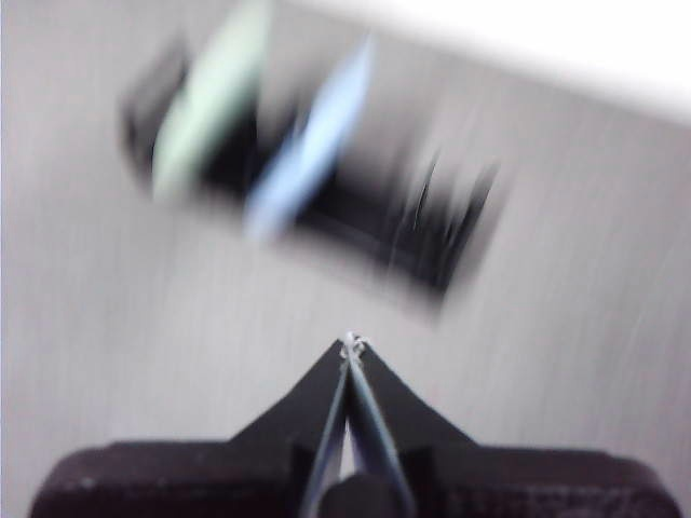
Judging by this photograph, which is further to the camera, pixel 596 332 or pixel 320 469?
pixel 596 332

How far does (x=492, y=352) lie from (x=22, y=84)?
27.40 inches

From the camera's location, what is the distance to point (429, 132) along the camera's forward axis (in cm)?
64.7

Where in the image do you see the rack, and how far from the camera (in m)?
(432, 231), 0.555 m

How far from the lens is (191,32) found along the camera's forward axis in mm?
713

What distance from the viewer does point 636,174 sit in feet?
2.029

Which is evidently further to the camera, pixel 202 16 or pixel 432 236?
pixel 202 16

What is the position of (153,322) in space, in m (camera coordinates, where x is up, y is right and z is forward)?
(-0.067, -0.207, 0.506)

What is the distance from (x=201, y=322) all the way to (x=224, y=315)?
2.4 cm

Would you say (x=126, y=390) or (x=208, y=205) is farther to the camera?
(x=208, y=205)

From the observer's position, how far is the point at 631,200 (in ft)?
1.966

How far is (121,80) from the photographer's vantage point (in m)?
0.668

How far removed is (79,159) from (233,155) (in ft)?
0.640

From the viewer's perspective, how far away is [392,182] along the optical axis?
0.594m

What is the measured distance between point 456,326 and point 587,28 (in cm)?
48.5

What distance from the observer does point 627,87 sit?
26.92 inches

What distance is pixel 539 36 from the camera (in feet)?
2.382

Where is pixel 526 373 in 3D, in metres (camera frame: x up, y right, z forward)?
(-0.117, 0.173, 0.490)
